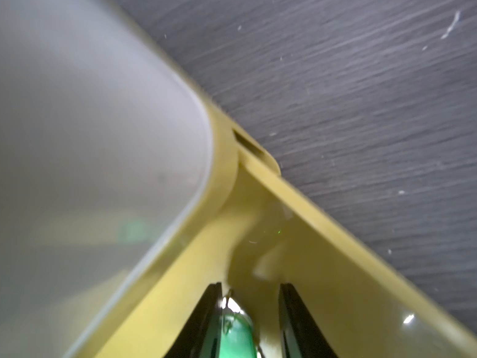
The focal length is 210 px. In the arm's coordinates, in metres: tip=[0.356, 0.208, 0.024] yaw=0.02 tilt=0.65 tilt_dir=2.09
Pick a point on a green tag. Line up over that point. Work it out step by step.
Green tag: at (237, 337)
Spot straight below the gripper: (260, 288)
Error right in the picture ≈ -0.008 m
Error up in the picture ≈ -0.020 m
Picture right, in the arm's axes = (cos(yaw), sin(yaw)) = (cos(0.02), sin(0.02)) = (1.000, 0.020)
Picture up, in the arm's axes = (-sin(yaw), cos(yaw)) = (-0.020, 1.000)
Move = error right × picture right + error up × picture up = -0.008 × (1.000, 0.020) + (-0.020) × (-0.020, 1.000) = (-0.008, -0.020) m
Goal = tip + move = (0.356, 0.208) + (-0.008, -0.020) = (0.348, 0.188) m
Length of the move = √((-0.008)² + (-0.020)²) = 0.022 m
Lined up already (within 0.02 m)? 0.022 ≥ 0.02, so no
